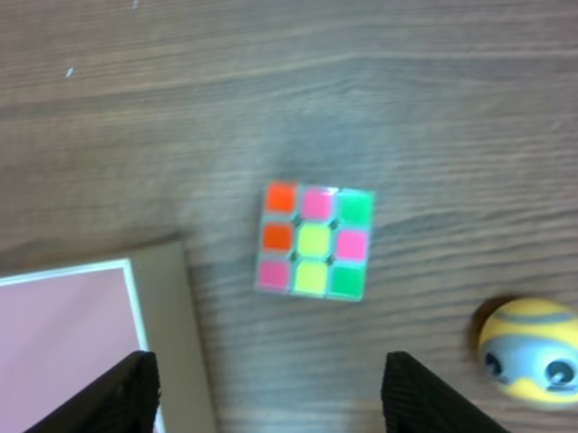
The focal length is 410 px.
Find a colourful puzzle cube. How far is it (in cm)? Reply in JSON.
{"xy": [315, 220], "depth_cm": 20.9}
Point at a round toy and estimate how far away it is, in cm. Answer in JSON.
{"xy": [541, 352], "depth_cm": 20.7}
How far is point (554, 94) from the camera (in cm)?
25.0
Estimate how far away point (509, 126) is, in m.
0.253
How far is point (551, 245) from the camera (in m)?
0.254
